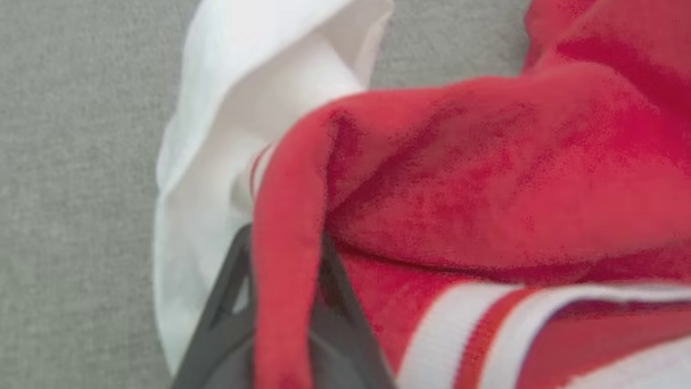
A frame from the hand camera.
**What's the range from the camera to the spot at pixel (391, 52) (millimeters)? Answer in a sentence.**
Its depth is about 194 mm.

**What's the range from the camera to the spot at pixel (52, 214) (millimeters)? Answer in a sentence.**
Its depth is about 148 mm.

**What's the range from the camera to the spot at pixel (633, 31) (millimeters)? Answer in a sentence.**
Its depth is about 132 mm.

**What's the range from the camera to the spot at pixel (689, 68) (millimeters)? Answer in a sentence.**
Its depth is about 125 mm.

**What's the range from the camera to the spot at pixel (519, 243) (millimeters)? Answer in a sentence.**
Its depth is about 122 mm.

